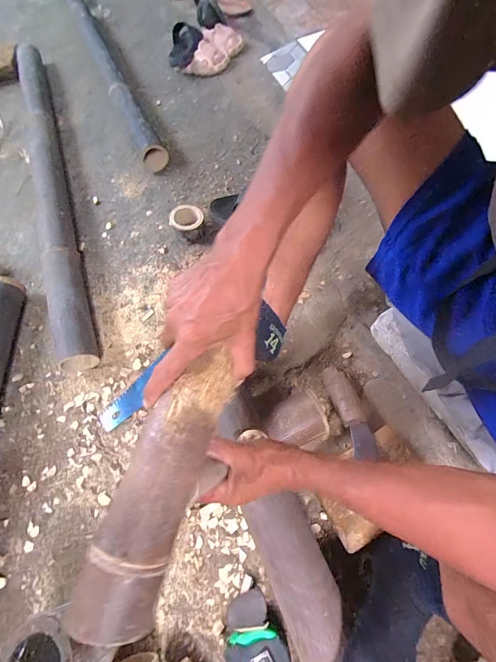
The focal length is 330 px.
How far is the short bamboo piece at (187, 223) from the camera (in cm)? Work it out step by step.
Edge pixels: (191, 205), (191, 243)
True span ≈ 9.0 cm
Apparent span = 243 − 205 = 38 px
Distance = focal length × true span ÷ apparent span = 330 × 9.0 ÷ 38 = 78.2 cm
